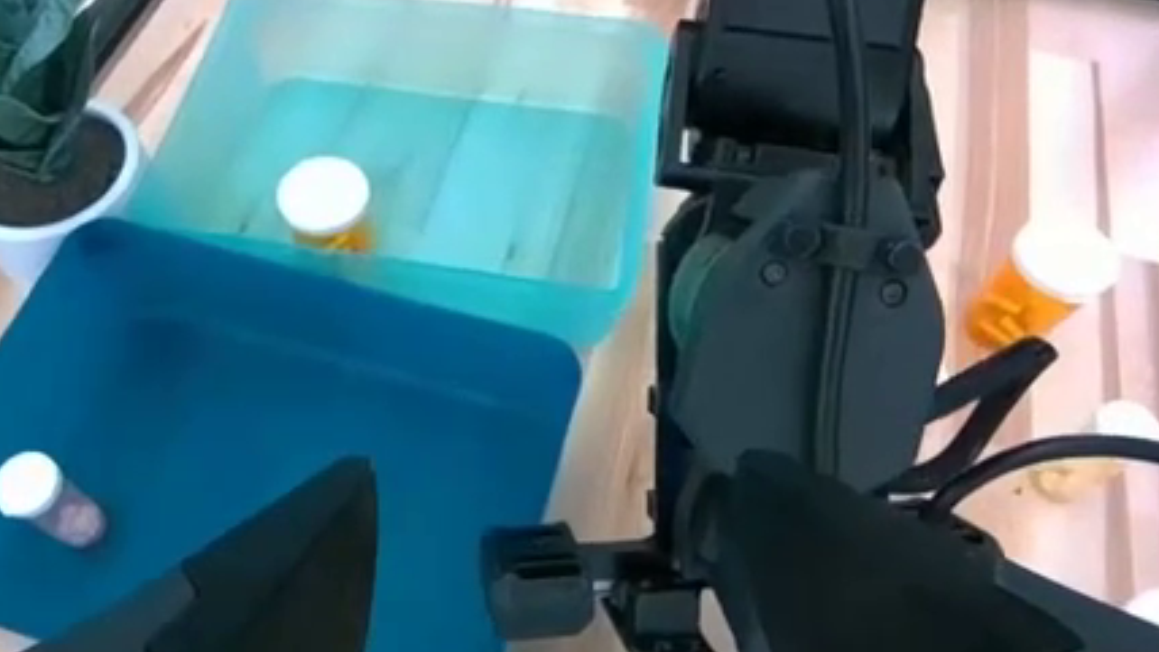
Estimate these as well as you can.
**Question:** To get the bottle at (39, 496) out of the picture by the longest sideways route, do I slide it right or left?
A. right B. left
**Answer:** A

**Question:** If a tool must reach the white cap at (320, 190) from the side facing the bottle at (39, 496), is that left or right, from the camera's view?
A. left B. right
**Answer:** A

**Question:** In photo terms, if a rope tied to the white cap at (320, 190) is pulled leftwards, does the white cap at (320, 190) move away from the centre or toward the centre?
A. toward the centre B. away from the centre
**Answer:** B

